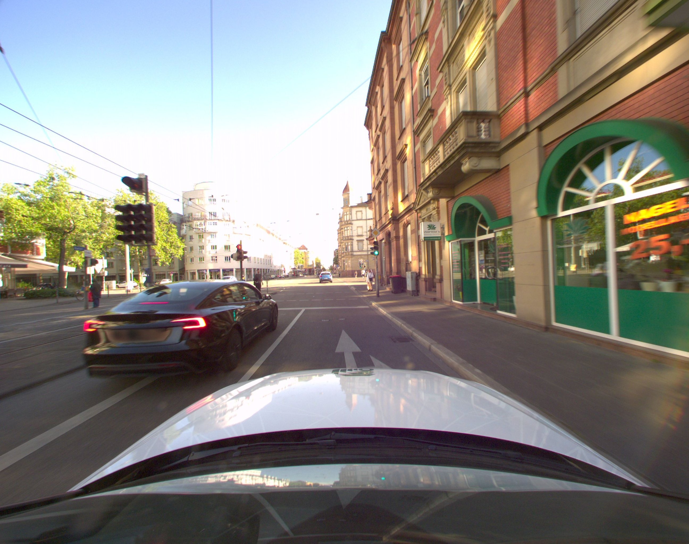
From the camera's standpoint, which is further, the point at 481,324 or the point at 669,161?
the point at 481,324

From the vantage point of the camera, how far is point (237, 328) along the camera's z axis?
450 cm

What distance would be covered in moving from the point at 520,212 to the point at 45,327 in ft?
45.4

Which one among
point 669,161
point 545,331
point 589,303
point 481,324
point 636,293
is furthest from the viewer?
point 481,324

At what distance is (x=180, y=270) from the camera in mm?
71097

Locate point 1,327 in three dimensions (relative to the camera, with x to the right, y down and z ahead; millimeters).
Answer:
(-11312, 1839, 8393)

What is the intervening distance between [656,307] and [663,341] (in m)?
0.46

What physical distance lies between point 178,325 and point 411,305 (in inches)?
341

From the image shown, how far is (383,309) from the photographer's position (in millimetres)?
9893

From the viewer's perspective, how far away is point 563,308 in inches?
203

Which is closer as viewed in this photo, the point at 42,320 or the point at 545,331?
the point at 545,331

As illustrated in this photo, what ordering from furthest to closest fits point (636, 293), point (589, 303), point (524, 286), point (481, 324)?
point (481, 324) → point (524, 286) → point (589, 303) → point (636, 293)

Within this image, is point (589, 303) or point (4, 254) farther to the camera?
point (4, 254)

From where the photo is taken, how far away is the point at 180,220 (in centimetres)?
6594

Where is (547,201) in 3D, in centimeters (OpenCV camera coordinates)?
(397, -137, 517)

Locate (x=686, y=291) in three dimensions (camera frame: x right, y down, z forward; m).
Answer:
(4.75, 0.30, 3.63)

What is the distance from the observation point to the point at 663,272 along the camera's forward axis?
12.8ft

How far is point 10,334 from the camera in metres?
7.07

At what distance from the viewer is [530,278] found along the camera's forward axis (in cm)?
576

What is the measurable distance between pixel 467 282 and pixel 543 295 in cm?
351

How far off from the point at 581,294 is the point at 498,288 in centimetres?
233

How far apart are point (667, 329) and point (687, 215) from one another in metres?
1.53

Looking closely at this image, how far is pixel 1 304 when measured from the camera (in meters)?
18.6
